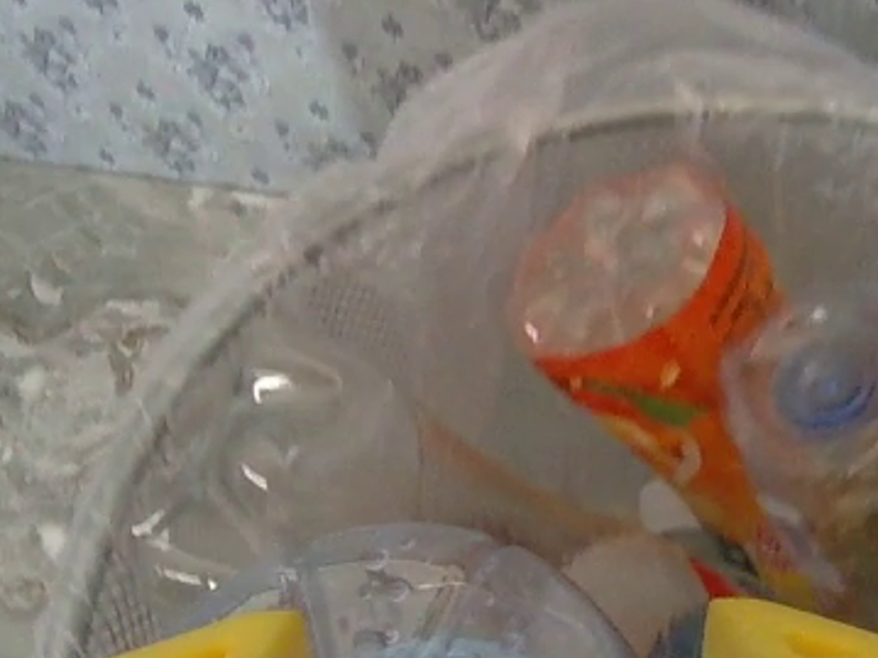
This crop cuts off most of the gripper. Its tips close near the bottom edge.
Side offset from my fingertips to the orange-labelled bottle near (654, 302)? Use a full sentence. -> The lateral move that lines the hand up with the orange-labelled bottle near (654, 302) is 3.5 cm right.
The bin near (177, 365): left or right of the hand? Use a full sentence. -> From the hand's current position, the bin near (177, 365) is to the left.
Going 23 cm along the direction the fingers point: short of the orange-labelled bottle near (654, 302) still? -> nope
